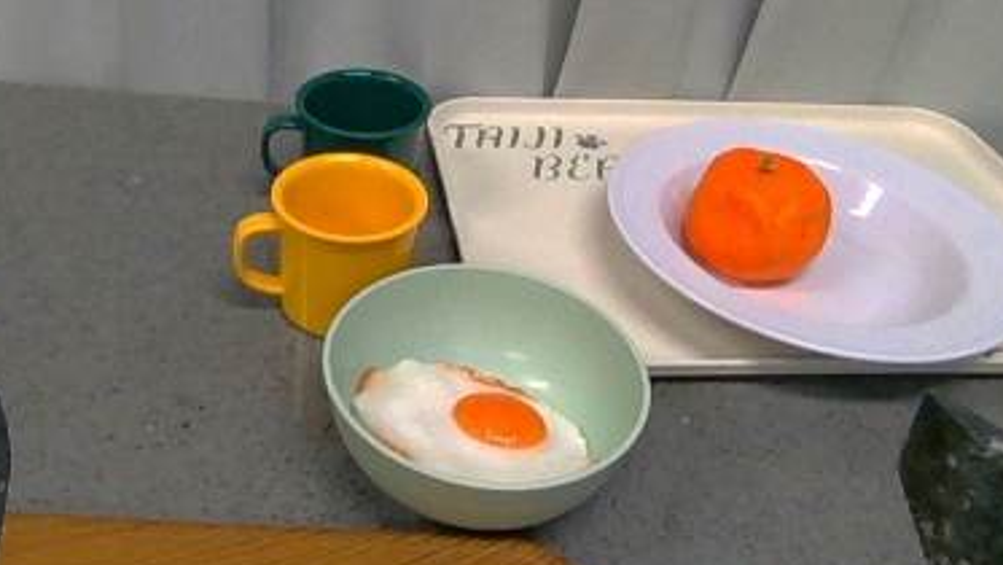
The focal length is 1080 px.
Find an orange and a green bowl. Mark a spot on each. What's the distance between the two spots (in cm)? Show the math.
Orange: at (759, 213), depth ≈ 56.7 cm
Green bowl: at (514, 326), depth ≈ 50.5 cm
Difference across the image ≈ 15.0 cm
Depth difference = 56.7 − 50.5 = 6.2 cm
Straight-line distance = √(difference across the image² + depth difference²) = √(15.0² + 6.2²) = 16.2 cm
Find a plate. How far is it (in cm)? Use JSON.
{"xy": [920, 278], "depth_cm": 61.3}
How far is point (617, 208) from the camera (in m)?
0.60
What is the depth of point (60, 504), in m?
0.45
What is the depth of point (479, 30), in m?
0.73
